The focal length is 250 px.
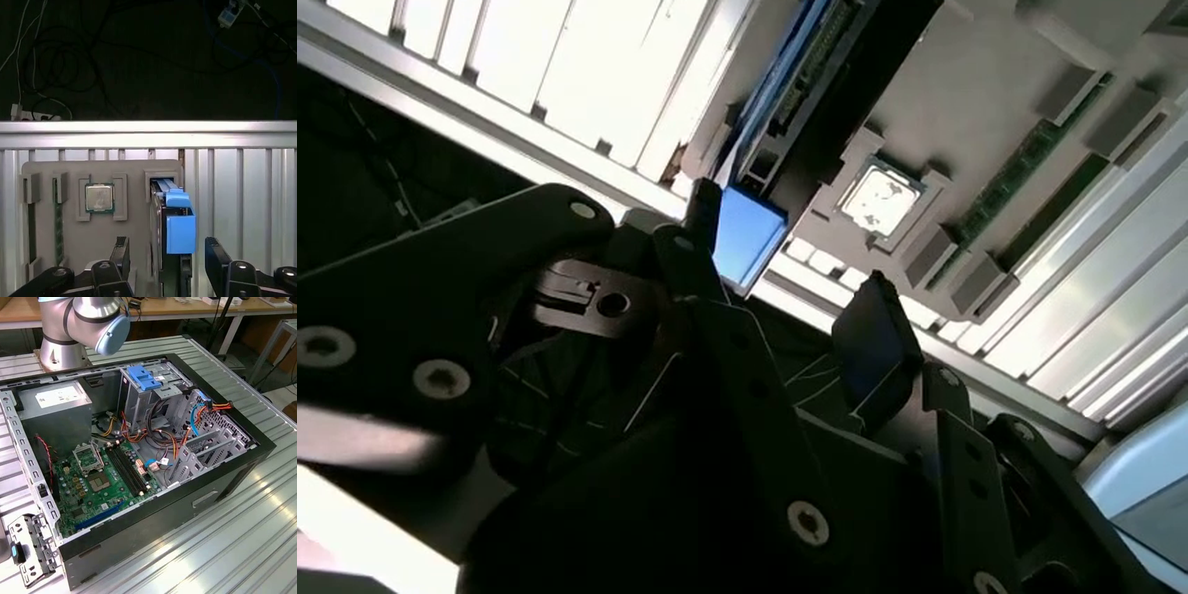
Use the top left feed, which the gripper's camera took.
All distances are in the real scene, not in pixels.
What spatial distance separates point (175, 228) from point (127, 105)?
1032mm

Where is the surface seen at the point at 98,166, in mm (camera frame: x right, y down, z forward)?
(-65, 24, 319)

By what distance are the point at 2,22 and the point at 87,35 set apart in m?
0.409

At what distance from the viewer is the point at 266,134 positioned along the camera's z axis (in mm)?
329

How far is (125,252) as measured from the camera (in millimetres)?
126

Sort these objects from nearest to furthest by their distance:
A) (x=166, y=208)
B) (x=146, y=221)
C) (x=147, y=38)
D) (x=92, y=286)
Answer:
(x=92, y=286), (x=166, y=208), (x=146, y=221), (x=147, y=38)

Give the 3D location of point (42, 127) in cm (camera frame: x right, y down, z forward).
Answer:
(-14.0, -2.8, 32.6)

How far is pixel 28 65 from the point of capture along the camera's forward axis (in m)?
1.166

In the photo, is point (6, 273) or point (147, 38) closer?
point (6, 273)

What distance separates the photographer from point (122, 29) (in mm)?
1160

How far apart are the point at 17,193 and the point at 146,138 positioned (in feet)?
0.608

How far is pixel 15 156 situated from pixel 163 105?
89.9cm

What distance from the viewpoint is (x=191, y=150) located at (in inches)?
12.94

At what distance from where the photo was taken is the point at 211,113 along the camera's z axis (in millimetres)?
1167

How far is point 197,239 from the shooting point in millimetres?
328

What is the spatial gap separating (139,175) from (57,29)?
111.8 centimetres

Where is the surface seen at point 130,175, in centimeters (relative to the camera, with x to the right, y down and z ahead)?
(-2.4, 3.5, 31.9)

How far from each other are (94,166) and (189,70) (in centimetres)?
97.0

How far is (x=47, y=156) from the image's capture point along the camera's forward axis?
12.80 inches

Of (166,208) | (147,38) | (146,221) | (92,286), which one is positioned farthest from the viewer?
(147,38)

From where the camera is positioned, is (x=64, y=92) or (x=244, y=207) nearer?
(x=244, y=207)

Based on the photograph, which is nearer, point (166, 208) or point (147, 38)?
point (166, 208)

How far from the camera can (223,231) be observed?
0.328 metres
